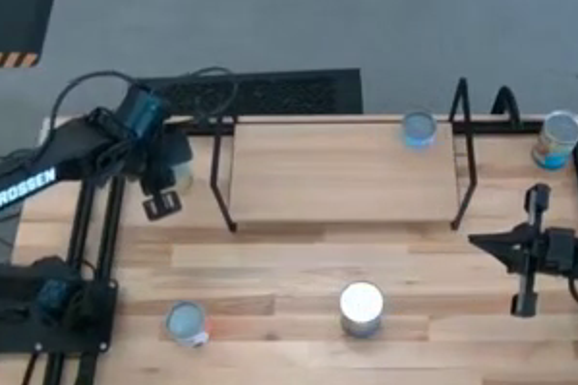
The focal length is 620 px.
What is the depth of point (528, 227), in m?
0.836
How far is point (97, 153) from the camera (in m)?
0.802
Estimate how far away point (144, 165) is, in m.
0.922
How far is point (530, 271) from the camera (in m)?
0.830
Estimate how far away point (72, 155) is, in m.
0.775
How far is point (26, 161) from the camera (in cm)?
74.9
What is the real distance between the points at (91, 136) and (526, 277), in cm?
60.9
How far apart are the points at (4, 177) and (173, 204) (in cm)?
28.2
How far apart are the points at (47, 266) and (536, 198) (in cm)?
70.6
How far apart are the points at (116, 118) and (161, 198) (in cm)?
16.0
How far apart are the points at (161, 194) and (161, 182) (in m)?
0.024
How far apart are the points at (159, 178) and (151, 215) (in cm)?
6.1
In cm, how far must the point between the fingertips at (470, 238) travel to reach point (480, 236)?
1.4
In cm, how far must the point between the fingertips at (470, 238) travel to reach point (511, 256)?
5.9
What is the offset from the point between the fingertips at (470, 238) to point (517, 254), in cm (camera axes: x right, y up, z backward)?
5.7, -2.0, 2.5
